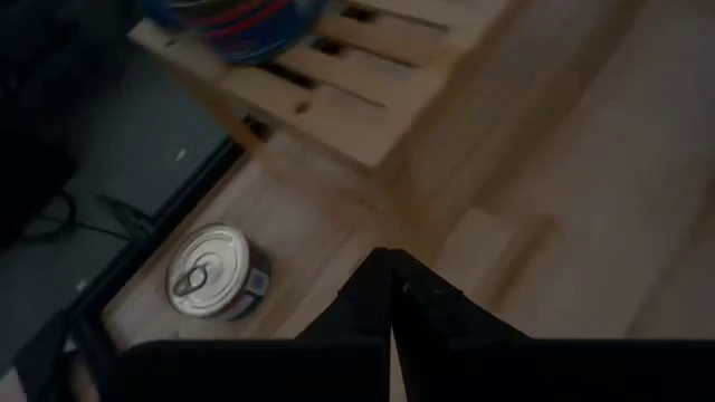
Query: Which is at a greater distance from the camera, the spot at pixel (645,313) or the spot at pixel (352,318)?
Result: The spot at pixel (645,313)
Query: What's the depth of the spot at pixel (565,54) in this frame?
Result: 351 mm
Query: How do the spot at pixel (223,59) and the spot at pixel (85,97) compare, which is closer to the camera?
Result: The spot at pixel (223,59)
